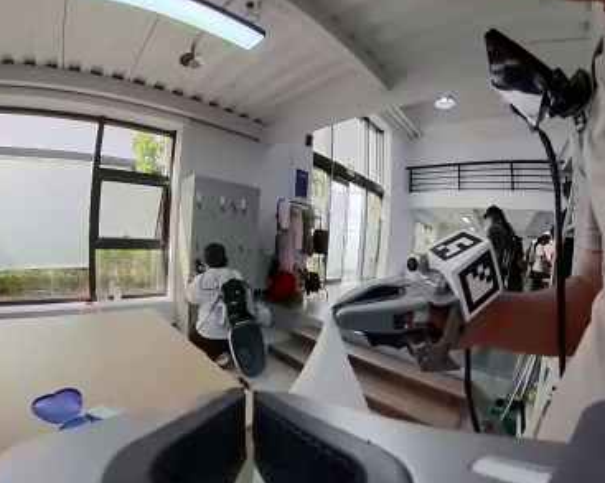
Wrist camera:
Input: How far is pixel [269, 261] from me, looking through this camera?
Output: 395 centimeters.
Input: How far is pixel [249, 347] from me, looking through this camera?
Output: 205 centimeters.
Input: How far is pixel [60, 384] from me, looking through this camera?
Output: 40 centimeters.
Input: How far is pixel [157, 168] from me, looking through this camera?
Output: 295 centimeters.
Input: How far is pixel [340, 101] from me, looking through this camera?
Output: 281 centimeters.
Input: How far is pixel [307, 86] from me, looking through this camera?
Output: 279 centimeters.
